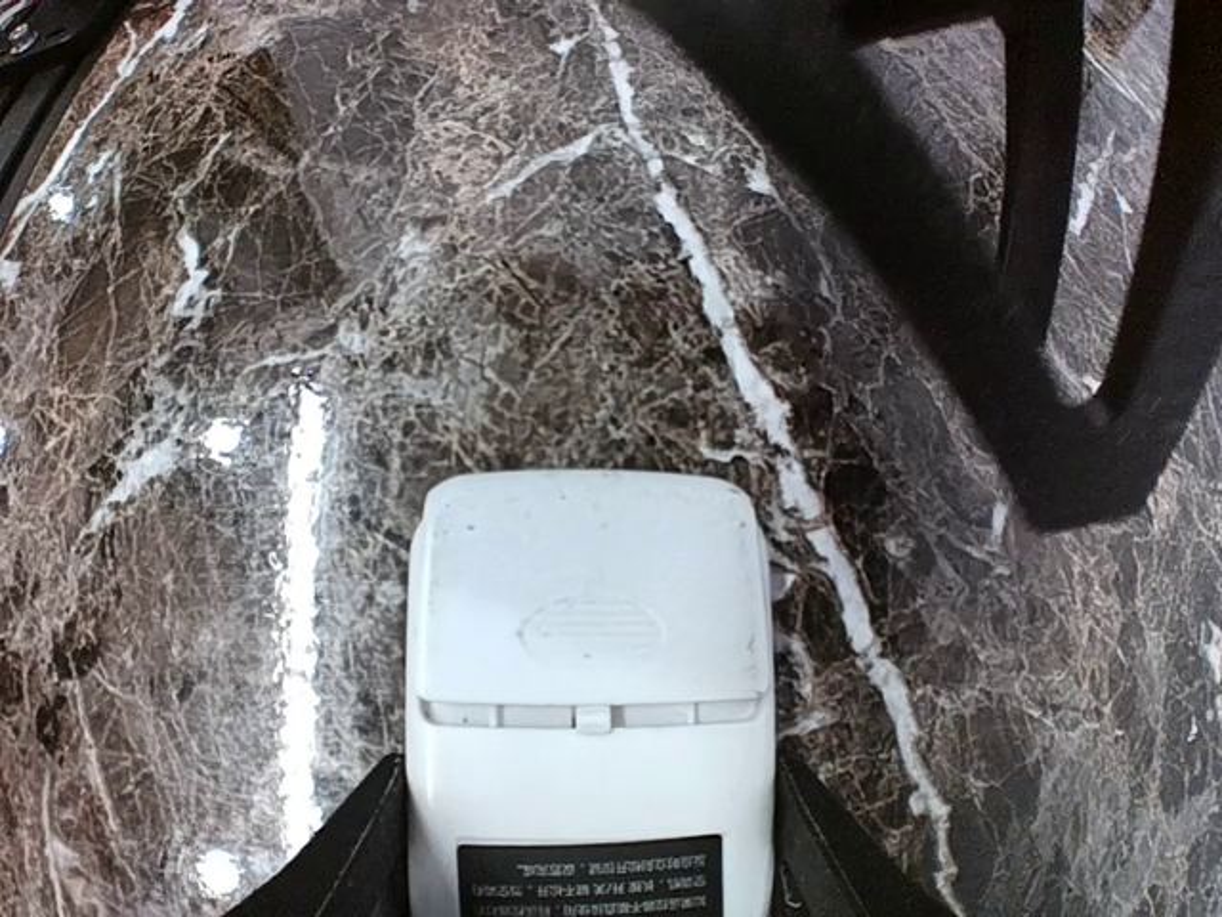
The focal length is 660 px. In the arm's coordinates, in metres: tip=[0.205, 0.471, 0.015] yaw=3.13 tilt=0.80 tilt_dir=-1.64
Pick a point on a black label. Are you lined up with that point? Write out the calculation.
Black label: pixel (655, 877)
Spot straight below the gripper: (595, 792)
Gap right in the image: about 0.007 m
Gap up in the image: about -0.011 m
Image right, in the arm's axes = (cos(yaw), sin(yaw)) = (cos(3.13), sin(3.13)) = (-1.000, 0.012)
Image up, in the arm's axes = (-sin(yaw), cos(yaw)) = (-0.012, -1.000)
Move = gap right * image right + gap up * image up = 0.007 * (-1.000, 0.012) + (-0.011) * (-0.012, -1.000) = (-0.007, 0.011) m
New position = tip + move = (0.205, 0.471) + (-0.007, 0.011) = (0.198, 0.482) m
Length of the move = sqrt((-0.007)^2 + 0.011^2) = 0.013 m
Lined up (within 0.02 m)? 0.013 < 0.02, so yes
